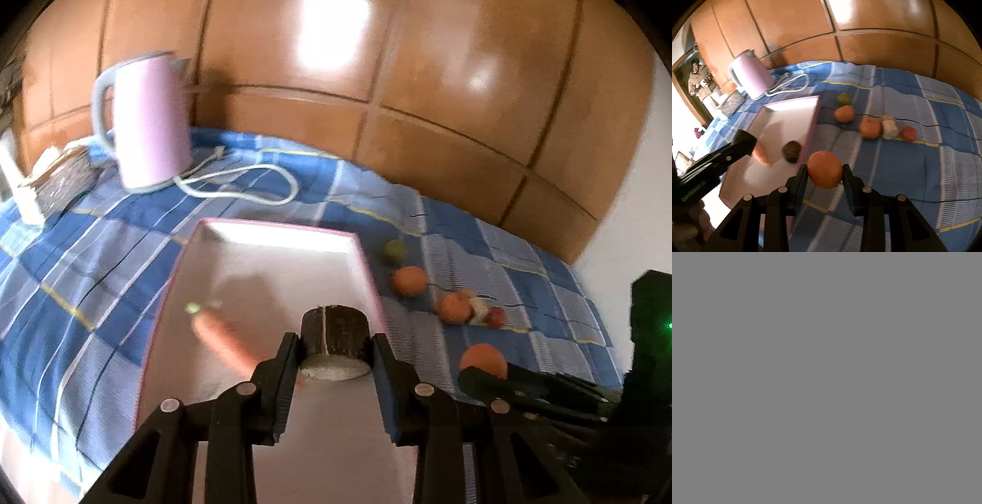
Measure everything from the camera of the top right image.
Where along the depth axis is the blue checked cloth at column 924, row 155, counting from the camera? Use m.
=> approximately 0.151 metres
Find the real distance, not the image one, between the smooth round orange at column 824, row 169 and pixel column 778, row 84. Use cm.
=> approximately 52.9 centimetres
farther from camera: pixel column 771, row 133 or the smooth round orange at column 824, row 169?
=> pixel column 771, row 133
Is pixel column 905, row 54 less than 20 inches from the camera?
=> yes
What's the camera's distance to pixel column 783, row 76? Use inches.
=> approximately 20.5 inches
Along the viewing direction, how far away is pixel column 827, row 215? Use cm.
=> approximately 13.9 centimetres
